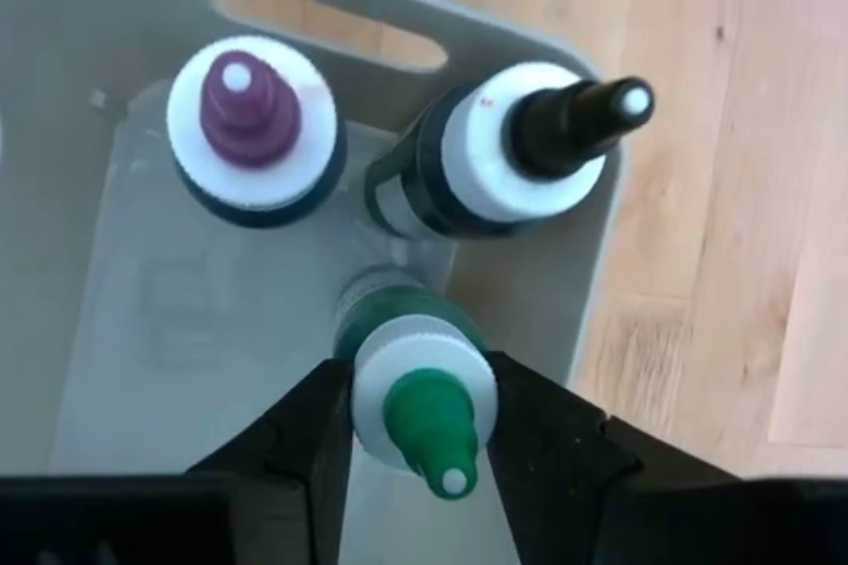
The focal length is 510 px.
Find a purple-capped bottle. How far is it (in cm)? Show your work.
Position in the image: (258, 142)
Opposite edges: (175, 158), (334, 105)
Size in the image = sqrt((334 - 175)^2 + (158 - 105)^2) = 168 px
Actual size ≈ 2.7 cm
Distance from the camera = focal length * actual size / size in the image = 510 * 2.7 / 168 = 8.2 cm
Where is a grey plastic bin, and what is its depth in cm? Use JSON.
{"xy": [84, 353], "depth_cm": 16.9}
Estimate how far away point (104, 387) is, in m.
0.170
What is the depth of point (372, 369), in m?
0.090
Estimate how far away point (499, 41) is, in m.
0.102
